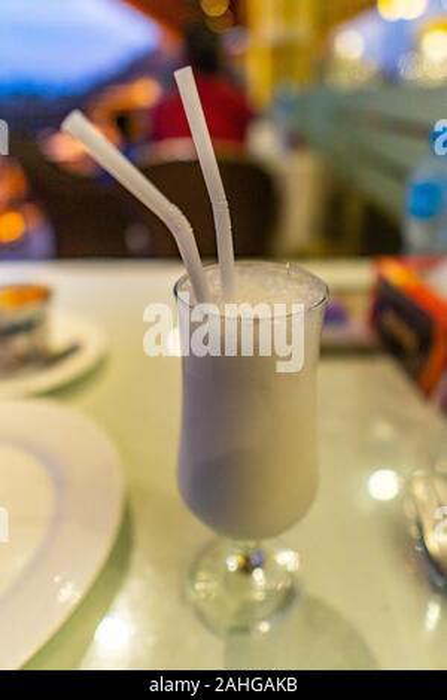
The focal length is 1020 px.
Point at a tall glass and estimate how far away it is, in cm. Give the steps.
Position in the image: (249, 453)
Edges: (237, 629), (264, 262)
Apparent span = √((264 − 237)² + (629 − 262)²) = 368 px
Physical span ≈ 18.8 cm
Depth = focal length × physical span ÷ apparent span = 1020 × 18.8 ÷ 368 = 52.1 cm
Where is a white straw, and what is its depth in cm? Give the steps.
Position in the image: (210, 173)
Edges: (186, 69), (231, 295)
Apparent span = √((231 − 186)² + (295 − 69)²) = 230 px
Physical span ≈ 10.5 cm
Depth = focal length × physical span ÷ apparent span = 1020 × 10.5 ÷ 230 = 46.6 cm
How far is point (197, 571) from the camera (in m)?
0.561
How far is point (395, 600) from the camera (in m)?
0.539
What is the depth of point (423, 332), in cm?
75.9
